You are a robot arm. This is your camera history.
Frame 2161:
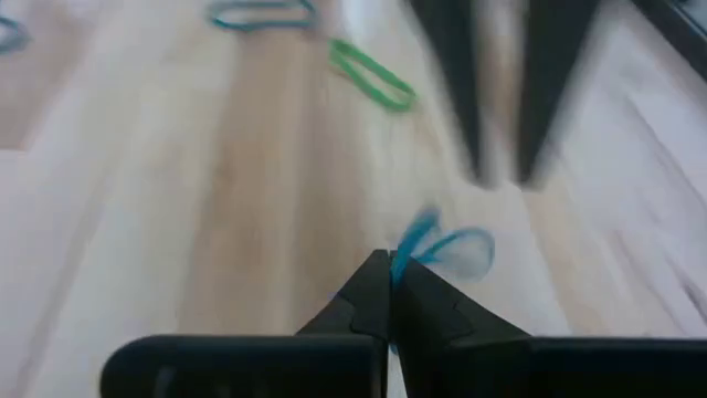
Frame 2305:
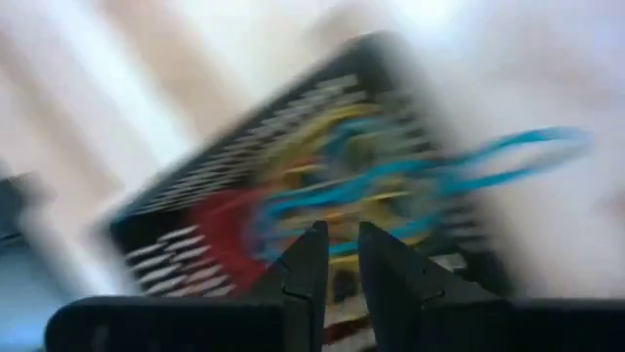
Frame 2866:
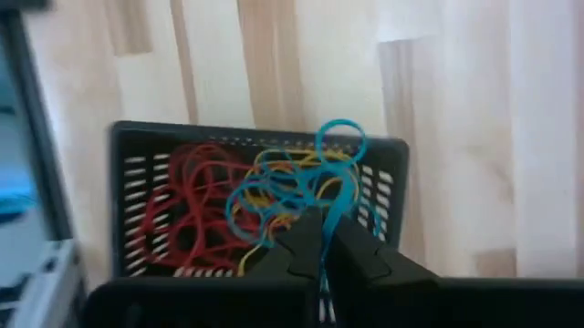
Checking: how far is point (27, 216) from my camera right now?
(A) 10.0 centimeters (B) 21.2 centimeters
B
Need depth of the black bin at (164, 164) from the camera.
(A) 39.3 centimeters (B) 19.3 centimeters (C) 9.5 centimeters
B
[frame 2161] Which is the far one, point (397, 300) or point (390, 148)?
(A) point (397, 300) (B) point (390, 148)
B
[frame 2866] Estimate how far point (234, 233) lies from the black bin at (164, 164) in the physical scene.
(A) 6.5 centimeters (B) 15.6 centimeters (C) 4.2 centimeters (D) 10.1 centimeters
A
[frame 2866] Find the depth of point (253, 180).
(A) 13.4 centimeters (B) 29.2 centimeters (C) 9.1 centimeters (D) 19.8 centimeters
D
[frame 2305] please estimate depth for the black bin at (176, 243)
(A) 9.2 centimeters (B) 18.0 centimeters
B
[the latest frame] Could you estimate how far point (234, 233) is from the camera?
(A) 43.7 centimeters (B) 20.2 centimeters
B
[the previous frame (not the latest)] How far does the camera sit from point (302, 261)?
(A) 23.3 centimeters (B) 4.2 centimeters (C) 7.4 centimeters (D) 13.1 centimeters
C
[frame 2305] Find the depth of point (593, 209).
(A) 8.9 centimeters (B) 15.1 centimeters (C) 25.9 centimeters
B
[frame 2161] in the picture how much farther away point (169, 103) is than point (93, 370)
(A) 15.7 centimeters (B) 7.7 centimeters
B
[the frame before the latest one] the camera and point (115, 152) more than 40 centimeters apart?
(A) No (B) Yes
A
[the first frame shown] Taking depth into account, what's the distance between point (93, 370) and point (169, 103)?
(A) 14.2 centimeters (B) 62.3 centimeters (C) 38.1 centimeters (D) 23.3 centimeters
A
